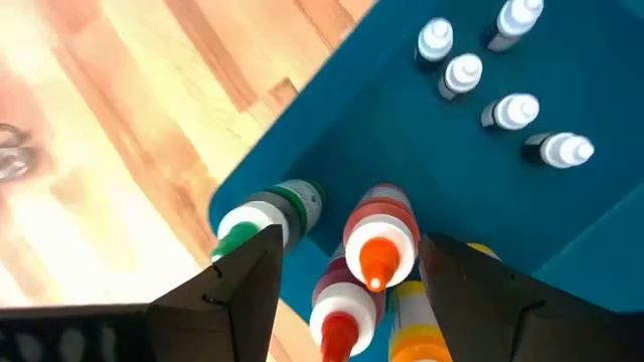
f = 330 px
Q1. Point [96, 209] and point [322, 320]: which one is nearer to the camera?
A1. point [322, 320]

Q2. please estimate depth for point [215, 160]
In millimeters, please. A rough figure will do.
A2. 241 mm

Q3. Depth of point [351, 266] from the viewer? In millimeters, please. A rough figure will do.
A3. 129 mm

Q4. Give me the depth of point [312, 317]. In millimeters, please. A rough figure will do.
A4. 138 mm

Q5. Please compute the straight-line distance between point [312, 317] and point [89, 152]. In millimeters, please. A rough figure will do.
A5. 237 mm

